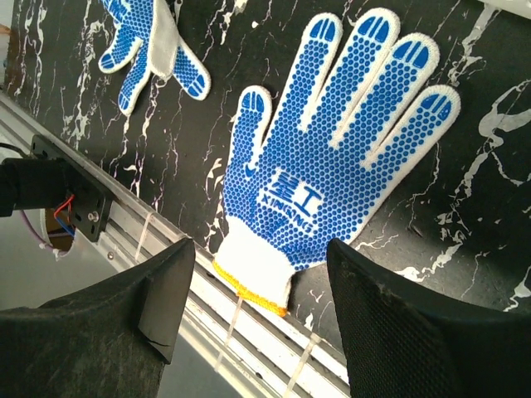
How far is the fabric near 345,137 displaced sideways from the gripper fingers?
Right 5.6 cm.

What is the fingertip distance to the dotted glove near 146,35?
About 25.8 cm.

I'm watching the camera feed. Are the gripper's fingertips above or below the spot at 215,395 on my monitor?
Above.

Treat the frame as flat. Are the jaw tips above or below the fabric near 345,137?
Below.

